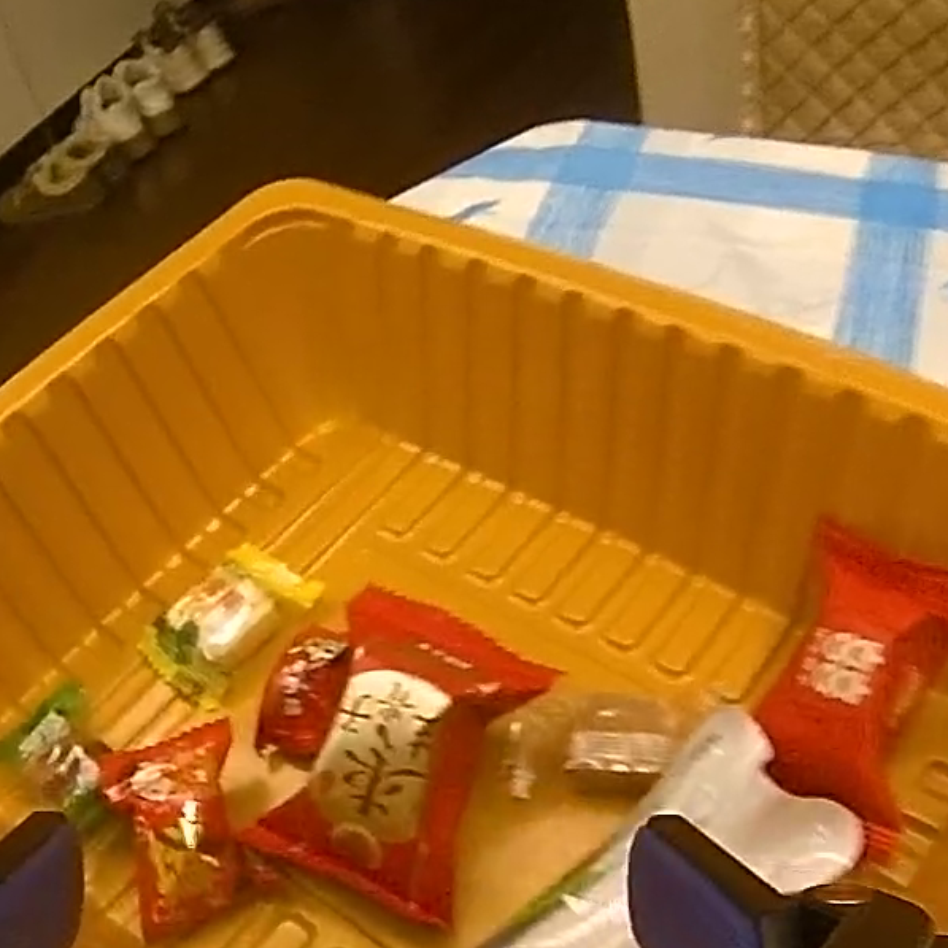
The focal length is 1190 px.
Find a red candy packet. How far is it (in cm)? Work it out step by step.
Position in the image: (186, 853)
Opposite edges: (161, 741), (211, 917)
Size in pixels = sqrt((211 - 161)^2 + (917 - 741)^2) = 183 px
Physical size ≈ 4.3 cm
Distance from the camera = focal length * physical size / size in pixels = 1190 * 4.3 / 183 = 28.0 cm
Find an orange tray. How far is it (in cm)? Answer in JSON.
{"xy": [566, 451], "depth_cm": 30.6}
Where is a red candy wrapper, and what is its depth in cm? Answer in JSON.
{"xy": [893, 616], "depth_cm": 22.9}
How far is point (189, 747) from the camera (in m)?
0.272
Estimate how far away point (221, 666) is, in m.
0.298
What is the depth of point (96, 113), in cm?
210.0
